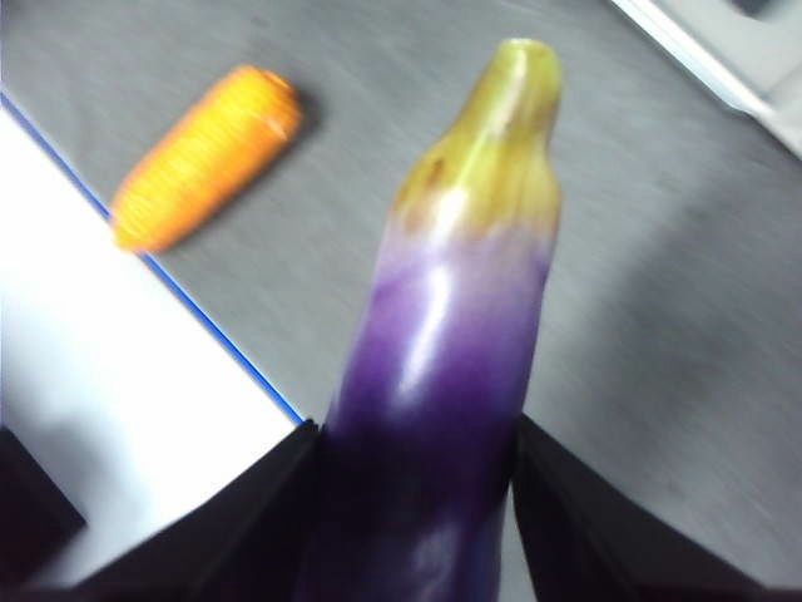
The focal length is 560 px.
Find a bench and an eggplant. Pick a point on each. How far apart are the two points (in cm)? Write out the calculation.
Bench: pixel (652, 315), depth ≈ 33.5 cm
Eggplant: pixel (439, 378), depth ≈ 9.6 cm
Offset in the image plane ≈ 13.8 cm
Depth offset = 33.5 − 9.6 = 23.9 cm
Total distance = √(offset in the image plane² + depth offset²) = √(13.8² + 23.9²) = 27.6 cm
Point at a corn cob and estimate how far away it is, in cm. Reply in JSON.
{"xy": [207, 156], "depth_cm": 32.4}
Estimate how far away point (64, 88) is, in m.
0.37
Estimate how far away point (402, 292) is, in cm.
10.2
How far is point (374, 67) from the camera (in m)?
0.36
